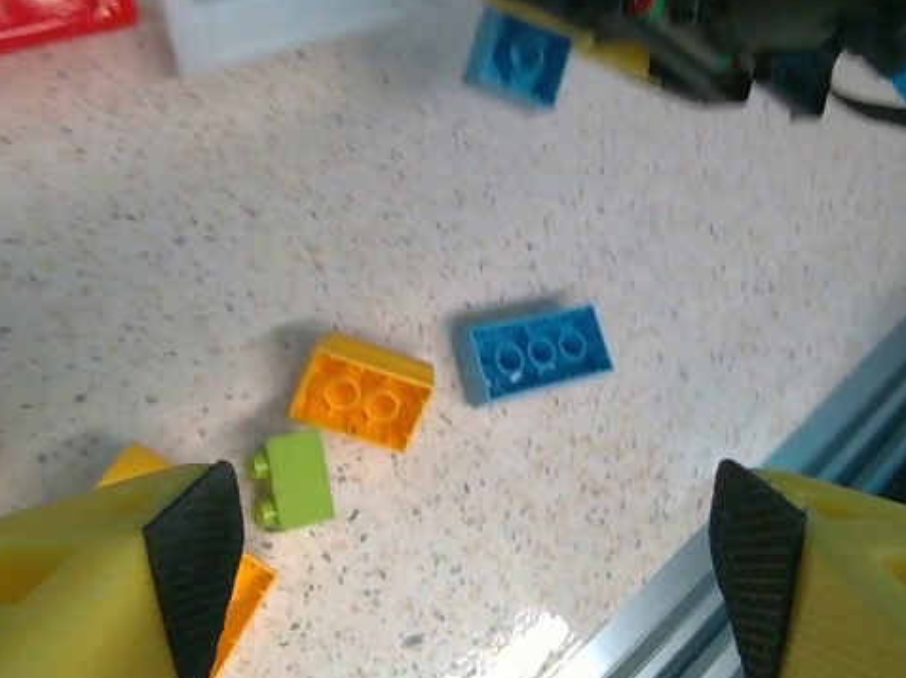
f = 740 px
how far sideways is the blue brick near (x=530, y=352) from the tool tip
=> Right 23 mm
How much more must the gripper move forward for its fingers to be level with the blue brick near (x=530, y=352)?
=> ~202 mm
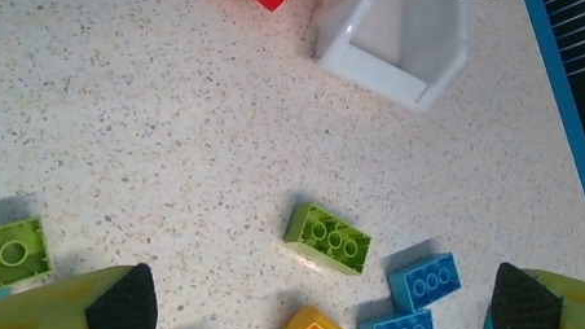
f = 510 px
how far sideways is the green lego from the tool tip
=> Right 3 mm
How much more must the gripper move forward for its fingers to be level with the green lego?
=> ~235 mm
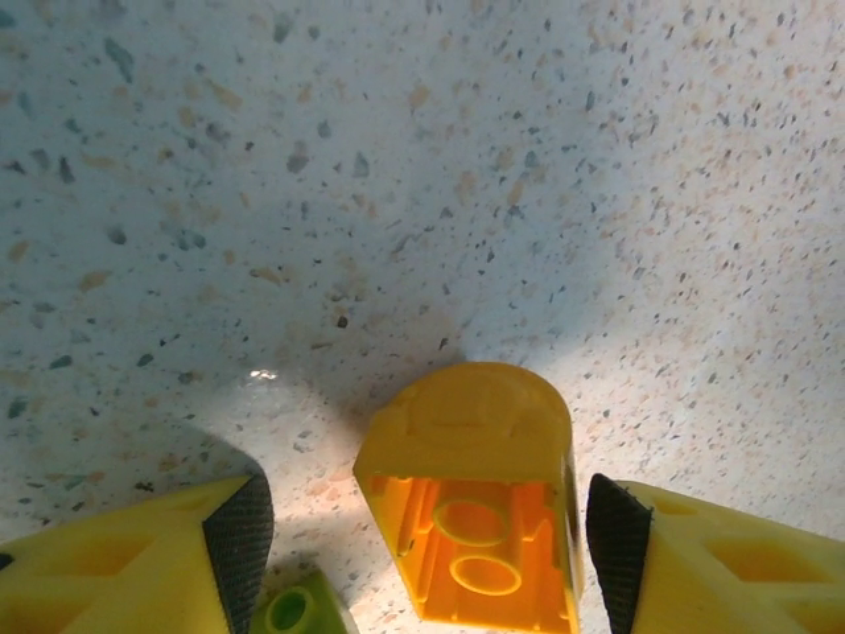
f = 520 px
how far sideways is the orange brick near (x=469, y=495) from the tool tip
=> Right 6 mm
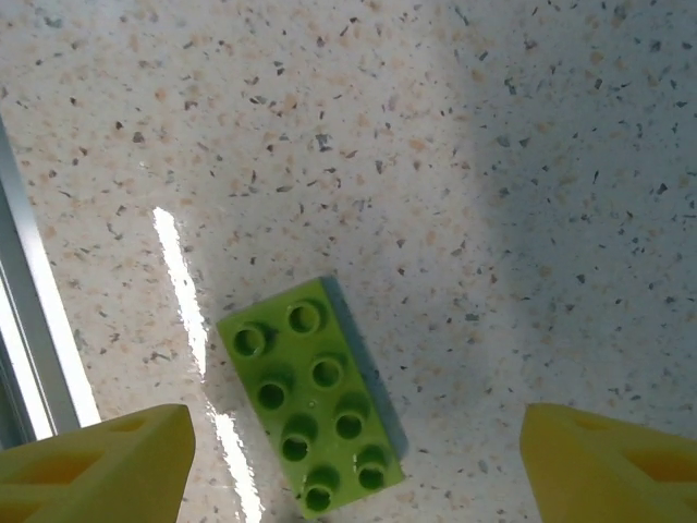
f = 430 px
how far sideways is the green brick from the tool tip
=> Left 12 mm
